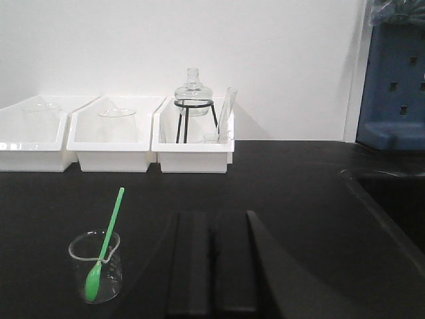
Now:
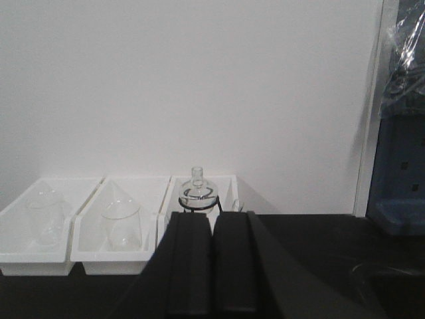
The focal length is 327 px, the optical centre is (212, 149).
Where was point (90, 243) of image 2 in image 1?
[86, 139]
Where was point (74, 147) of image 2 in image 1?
[71, 63]
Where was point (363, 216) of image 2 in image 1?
[353, 142]
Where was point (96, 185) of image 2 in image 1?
[93, 99]
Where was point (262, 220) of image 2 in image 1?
[255, 143]
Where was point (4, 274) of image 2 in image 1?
out of view
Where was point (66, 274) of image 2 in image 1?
[61, 170]
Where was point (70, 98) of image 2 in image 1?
[69, 10]
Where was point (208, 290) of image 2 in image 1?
on the gripper
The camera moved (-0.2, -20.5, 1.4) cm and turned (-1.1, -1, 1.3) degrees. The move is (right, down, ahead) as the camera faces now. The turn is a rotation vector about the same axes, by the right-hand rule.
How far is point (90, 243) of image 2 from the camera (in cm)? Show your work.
Same point in image 1: (86, 139)
Lens distortion: small
With the camera's turn undone = (86, 139) rotated by (1.1, 1, -1.3) degrees = (92, 136)
Disparity in y = 136 - 243 = -107 px
Pixels from centre = 136 - 149 = -13 px
Depth = (focal length * move down - pixels from centre * move ahead) / disparity = (327 * (-20.5) - (-13) * 1.4) / (-107) = (-6703.5 - (-18.2)) / (-107) = -6685.3 / (-107) = 62.5 cm
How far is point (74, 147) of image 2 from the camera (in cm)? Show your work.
Same point in image 1: (71, 63)
Lens distortion: small
With the camera's turn undone = (71, 63) rotated by (1.1, 1, -1.3) degrees = (75, 60)
Disparity in y = 60 - 147 = -87 px
Pixels from centre = 60 - 149 = -89 px
Depth = (focal length * move down - pixels from centre * move ahead) / disparity = (327 * (-20.5) - (-89) * 1.4) / (-87) = (-6703.5 - (-124.6)) / (-87) = -6578.9 / (-87) = 75.6 cm
